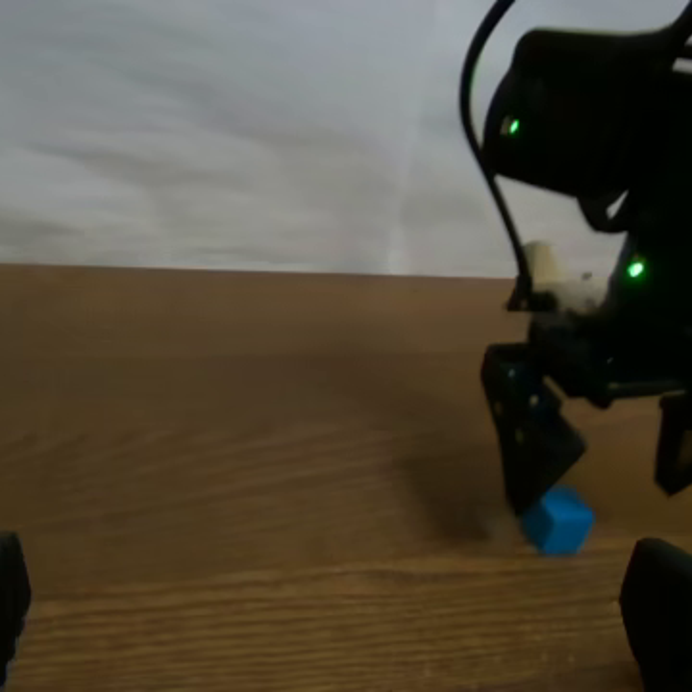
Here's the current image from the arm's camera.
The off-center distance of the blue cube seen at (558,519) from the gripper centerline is 0.120 metres to the right.
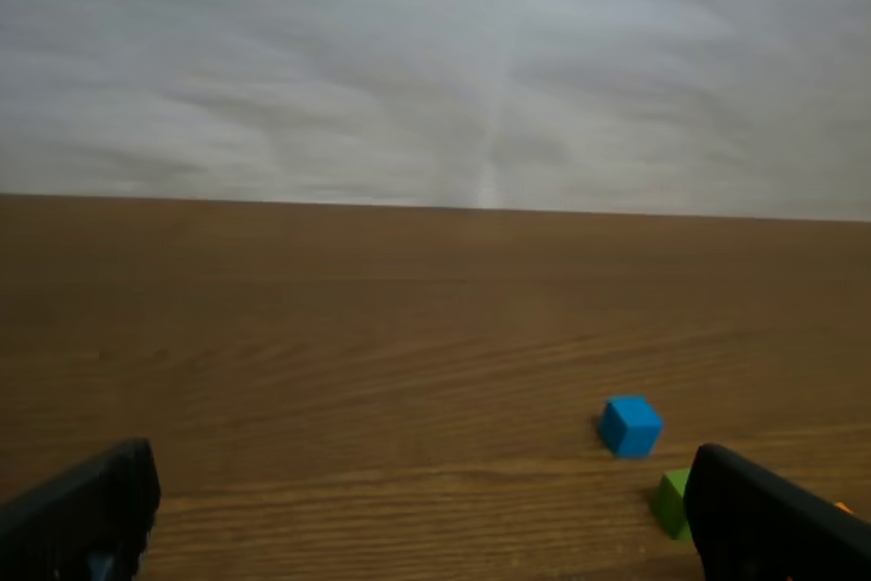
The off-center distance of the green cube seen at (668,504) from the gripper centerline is 0.132 metres to the right.
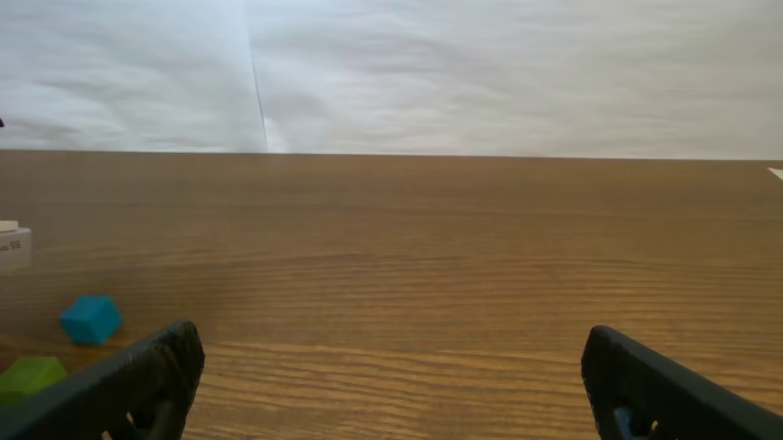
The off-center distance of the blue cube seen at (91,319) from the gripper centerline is 0.237 metres to the left.
